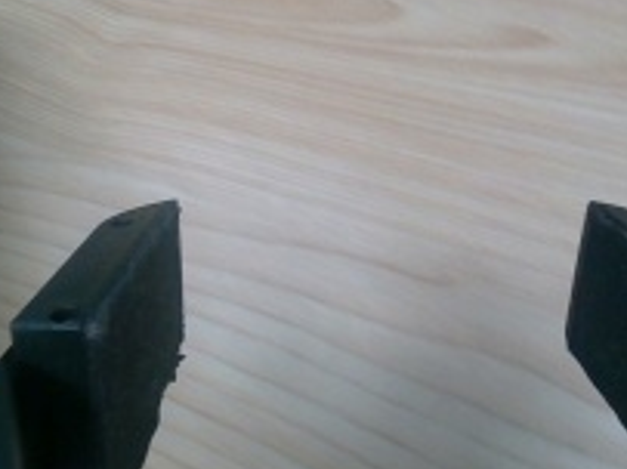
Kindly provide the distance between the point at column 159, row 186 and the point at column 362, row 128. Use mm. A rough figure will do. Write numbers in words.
sixty-three millimetres
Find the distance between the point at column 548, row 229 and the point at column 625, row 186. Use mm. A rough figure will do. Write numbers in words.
twenty-six millimetres
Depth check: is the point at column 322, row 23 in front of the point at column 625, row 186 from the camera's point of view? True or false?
false
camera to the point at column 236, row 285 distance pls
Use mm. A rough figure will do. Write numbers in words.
one hundred seventy-nine millimetres
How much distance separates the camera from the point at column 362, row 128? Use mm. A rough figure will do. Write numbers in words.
two hundred three millimetres
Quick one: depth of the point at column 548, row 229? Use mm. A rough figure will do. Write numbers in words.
one hundred seventy-eight millimetres
